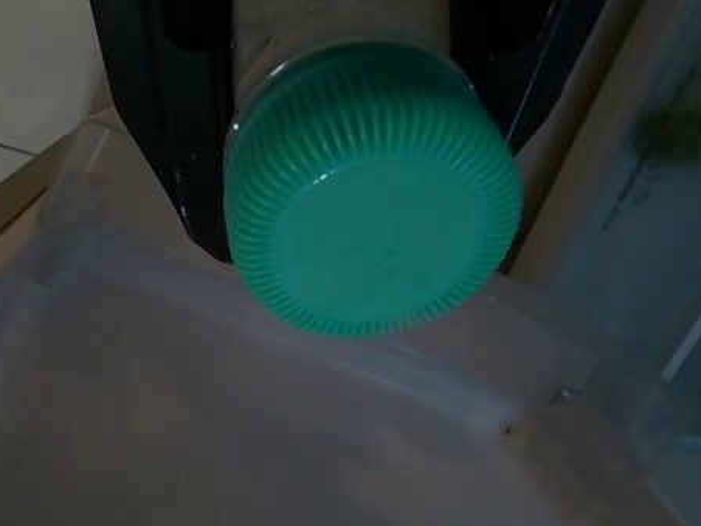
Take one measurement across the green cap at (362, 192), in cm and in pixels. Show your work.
Actual size ≈ 3.4 cm
Edge pixels: (286, 70), (439, 314)
Size in pixels = √((439 - 286)² + (314 - 70)²) = 288 px
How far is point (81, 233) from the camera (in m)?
0.390
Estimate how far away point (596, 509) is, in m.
0.415
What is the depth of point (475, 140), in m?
0.062
